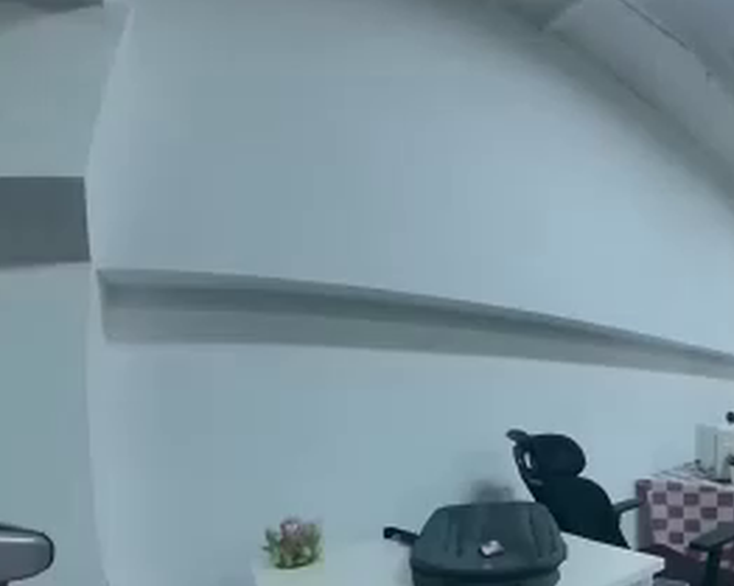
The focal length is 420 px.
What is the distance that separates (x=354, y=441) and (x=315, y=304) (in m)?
0.449

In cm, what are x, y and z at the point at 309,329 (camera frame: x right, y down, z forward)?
(-17.9, 10.9, 134.0)

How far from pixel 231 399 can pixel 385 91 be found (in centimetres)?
116.6

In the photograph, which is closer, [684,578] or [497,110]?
[684,578]

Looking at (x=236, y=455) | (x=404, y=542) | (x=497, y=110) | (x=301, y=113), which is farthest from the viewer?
(x=497, y=110)

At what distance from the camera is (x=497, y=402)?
1528mm

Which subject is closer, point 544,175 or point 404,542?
point 404,542

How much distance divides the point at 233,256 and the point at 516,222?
1043mm

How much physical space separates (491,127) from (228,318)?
49.45 inches

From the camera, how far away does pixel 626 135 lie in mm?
2215

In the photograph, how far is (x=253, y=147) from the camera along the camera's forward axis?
51.31 inches

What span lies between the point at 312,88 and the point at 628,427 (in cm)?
203.7

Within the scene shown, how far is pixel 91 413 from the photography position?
0.923 metres

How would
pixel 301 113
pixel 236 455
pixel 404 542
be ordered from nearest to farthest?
1. pixel 404 542
2. pixel 236 455
3. pixel 301 113

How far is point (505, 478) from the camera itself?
1.446 meters

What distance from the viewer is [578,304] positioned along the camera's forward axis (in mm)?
1653

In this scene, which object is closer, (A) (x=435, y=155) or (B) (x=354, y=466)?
(B) (x=354, y=466)

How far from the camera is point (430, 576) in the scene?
2.103 ft

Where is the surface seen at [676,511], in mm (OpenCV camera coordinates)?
(1488, 982, 1493)

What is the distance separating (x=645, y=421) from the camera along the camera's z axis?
188.1 centimetres

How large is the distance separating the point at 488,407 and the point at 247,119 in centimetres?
126.5

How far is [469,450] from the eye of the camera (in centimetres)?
142.4

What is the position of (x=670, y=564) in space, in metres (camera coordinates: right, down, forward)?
(1.176, 1.003, 1.131)
